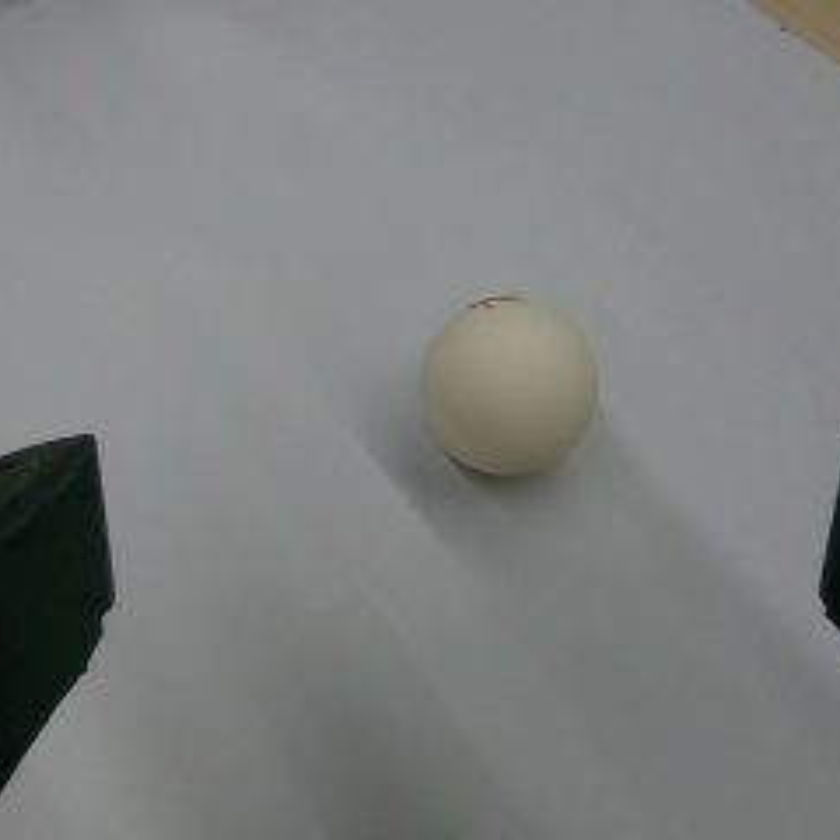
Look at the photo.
### the white ball at pixel (509,362) how wide
A: 2.3 inches
B: 1.5 inches
C: 3.6 inches
D: 0.9 inches
B

### Where along the depth axis is the white ball at pixel (509,362), counting from the camera?
A: 6.1 inches
B: 4.0 inches
A

